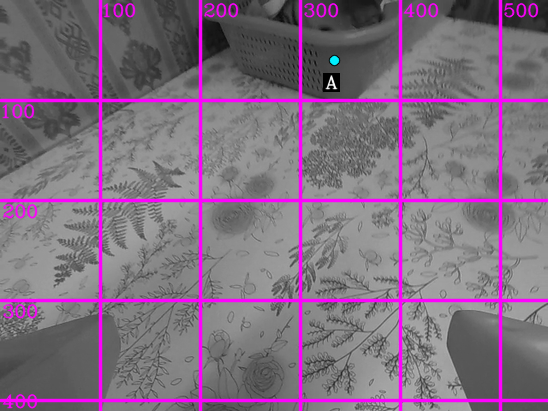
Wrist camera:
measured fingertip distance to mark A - 32 cm
